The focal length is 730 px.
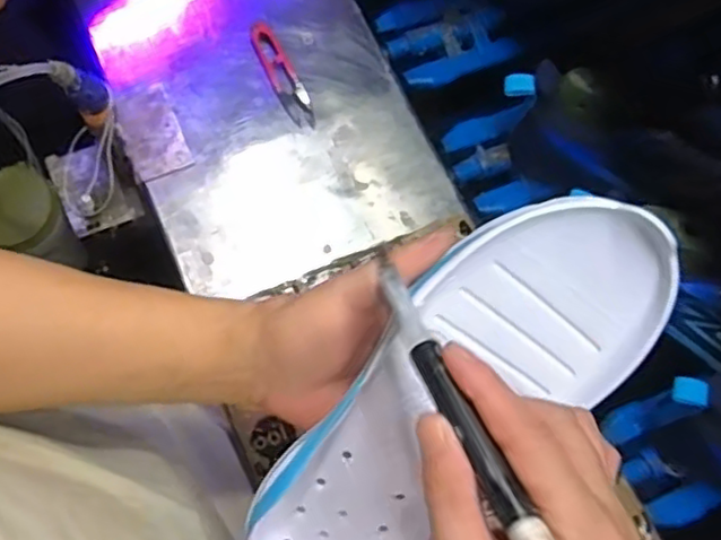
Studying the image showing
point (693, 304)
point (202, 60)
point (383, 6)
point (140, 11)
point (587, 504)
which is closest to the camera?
point (587, 504)

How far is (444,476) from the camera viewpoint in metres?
0.283

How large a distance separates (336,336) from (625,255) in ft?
0.460

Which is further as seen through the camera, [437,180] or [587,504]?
[437,180]

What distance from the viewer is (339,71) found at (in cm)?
64.2

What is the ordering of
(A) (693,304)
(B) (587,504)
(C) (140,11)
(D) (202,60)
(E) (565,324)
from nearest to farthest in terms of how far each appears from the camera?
(B) (587,504), (E) (565,324), (A) (693,304), (D) (202,60), (C) (140,11)

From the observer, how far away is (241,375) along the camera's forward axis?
1.275 ft

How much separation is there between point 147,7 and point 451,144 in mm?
601

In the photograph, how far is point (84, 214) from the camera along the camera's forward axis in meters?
0.622

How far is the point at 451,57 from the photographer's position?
2.283 feet

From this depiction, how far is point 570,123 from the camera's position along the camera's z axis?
59.5 cm

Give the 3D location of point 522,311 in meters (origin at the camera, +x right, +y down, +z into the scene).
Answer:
(0.079, 0.020, 0.365)

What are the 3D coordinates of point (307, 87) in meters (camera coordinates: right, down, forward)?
(-0.046, -0.158, 0.635)

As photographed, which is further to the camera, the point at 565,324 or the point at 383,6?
the point at 383,6

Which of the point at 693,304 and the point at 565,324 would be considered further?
the point at 693,304

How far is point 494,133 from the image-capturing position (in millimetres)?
668

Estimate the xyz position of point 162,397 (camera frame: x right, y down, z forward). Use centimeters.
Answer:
(-10.9, 7.0, 39.6)

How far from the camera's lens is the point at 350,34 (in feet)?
2.144

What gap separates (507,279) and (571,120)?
0.279 m

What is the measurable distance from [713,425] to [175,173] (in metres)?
0.437

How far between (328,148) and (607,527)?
0.412 meters

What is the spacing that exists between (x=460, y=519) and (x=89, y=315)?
217 mm

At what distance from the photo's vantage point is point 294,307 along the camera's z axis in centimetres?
37.1
